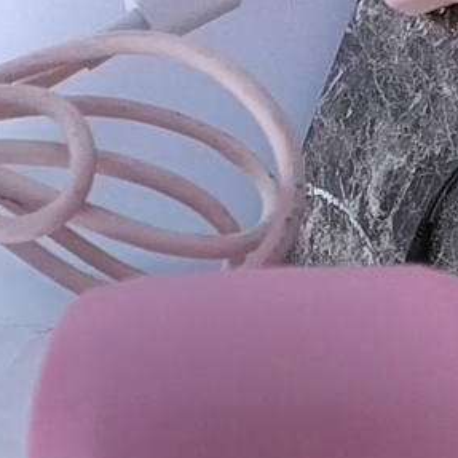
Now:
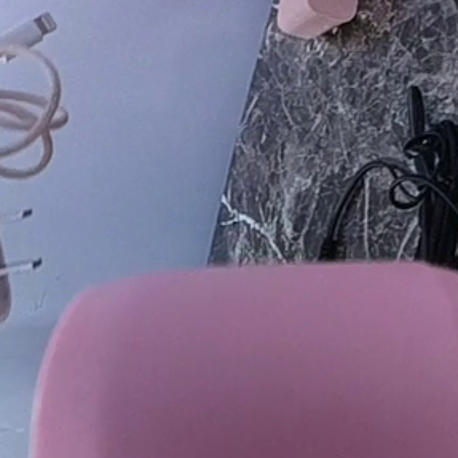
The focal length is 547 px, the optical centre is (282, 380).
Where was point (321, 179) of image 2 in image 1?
[418, 159]
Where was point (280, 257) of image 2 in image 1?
[361, 236]
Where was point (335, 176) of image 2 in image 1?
[436, 157]
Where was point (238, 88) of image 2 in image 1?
[321, 60]
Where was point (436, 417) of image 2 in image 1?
moved
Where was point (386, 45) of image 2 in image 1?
out of view
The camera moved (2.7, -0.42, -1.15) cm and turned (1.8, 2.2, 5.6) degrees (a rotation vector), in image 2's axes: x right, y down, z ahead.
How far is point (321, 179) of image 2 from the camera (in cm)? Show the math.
Match in image 1: (418, 159)
Lens distortion: too large to triangulate
Estimated depth ≈ 26.7 cm
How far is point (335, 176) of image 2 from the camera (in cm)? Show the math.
Match in image 1: (436, 157)
Lens distortion: too large to triangulate
Estimated depth ≈ 25.2 cm
